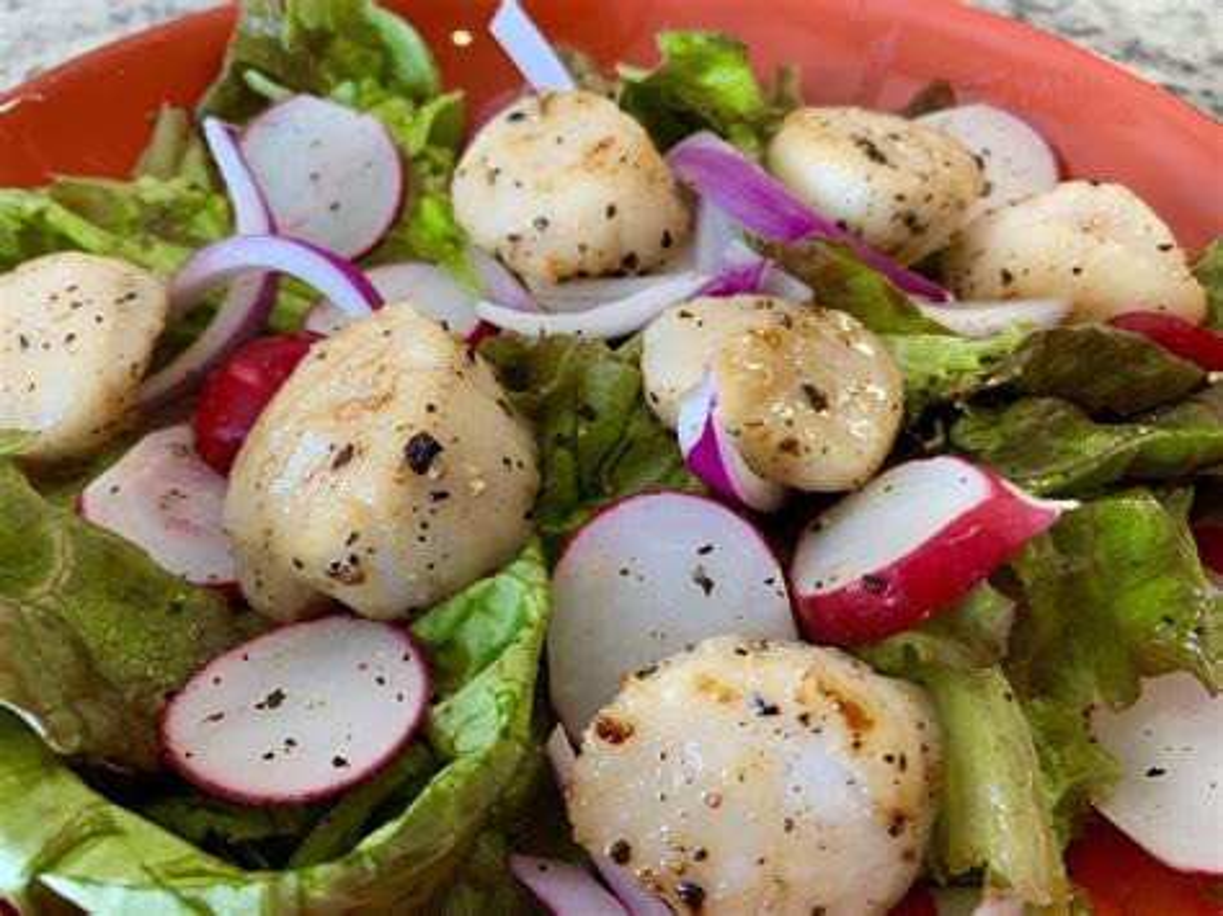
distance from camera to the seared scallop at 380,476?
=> Approximately 27.5 centimetres
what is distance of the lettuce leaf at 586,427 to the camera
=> Approximately 30.1 centimetres
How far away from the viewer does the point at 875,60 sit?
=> Approximately 38.0 centimetres
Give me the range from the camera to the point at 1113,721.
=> Approximately 29.1 centimetres
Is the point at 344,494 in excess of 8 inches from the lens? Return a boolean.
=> True
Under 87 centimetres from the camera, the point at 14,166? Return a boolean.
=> True
